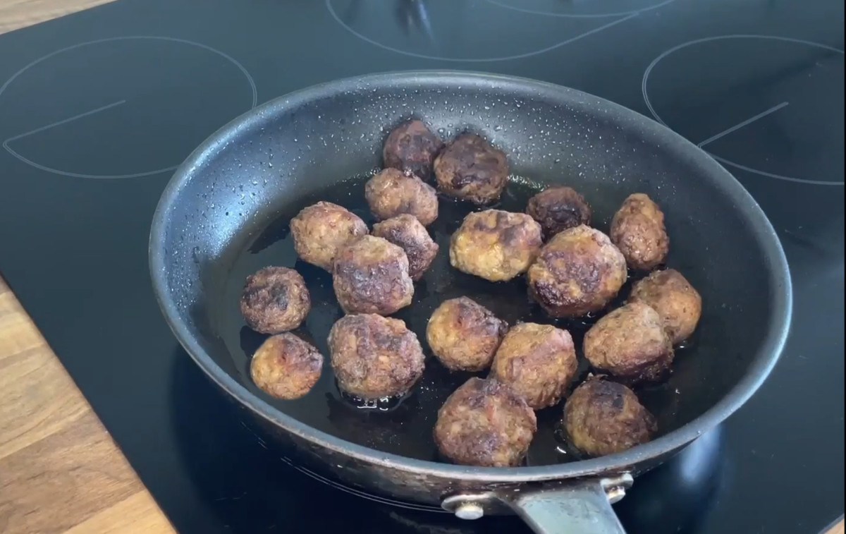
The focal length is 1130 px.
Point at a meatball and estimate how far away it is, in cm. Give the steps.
Position in the image: (577, 272)
Opposite edges: (533, 298), (617, 250)
Span in pixels = √((617 − 533)² + (298 − 250)²) = 97 px
Actual span ≈ 4.3 cm
Depth = focal length × actual span ÷ span in pixels = 1130 × 4.3 ÷ 97 = 50.1 cm
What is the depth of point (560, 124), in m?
0.569
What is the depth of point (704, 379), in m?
0.489
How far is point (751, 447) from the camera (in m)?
0.469
